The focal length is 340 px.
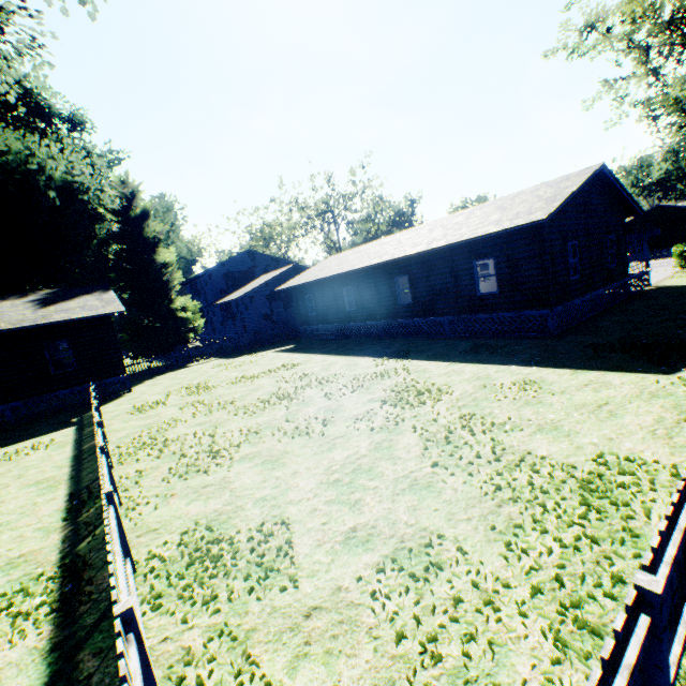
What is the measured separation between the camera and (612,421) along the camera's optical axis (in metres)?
6.41

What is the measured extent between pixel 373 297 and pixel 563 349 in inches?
462

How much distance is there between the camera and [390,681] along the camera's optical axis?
291 cm

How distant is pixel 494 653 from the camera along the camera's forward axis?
116 inches

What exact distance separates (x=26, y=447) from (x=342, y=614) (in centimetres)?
1409

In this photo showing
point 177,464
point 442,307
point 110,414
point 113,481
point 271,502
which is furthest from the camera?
point 442,307

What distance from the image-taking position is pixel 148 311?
27094mm

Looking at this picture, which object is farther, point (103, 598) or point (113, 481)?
point (113, 481)

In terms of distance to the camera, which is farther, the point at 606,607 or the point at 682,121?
the point at 682,121

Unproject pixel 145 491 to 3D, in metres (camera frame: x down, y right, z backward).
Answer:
(3.10, -4.13, -7.17)

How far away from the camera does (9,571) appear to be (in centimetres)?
536

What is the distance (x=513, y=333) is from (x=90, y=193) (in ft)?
115

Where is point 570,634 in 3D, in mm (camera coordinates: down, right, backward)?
(2552, 1997, -3008)

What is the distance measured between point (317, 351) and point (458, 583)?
18.1m

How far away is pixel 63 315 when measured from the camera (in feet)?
55.6

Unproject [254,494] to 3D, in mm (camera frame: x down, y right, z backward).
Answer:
(2760, -1609, -6242)

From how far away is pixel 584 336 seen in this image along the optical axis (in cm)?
1291

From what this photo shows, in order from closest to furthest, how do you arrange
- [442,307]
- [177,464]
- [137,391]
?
[177,464] → [442,307] → [137,391]

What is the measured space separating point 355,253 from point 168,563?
23.8 metres

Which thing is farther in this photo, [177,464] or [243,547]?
[177,464]

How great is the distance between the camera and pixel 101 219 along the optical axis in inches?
1136

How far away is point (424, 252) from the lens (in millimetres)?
16188

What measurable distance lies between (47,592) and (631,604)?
263 inches
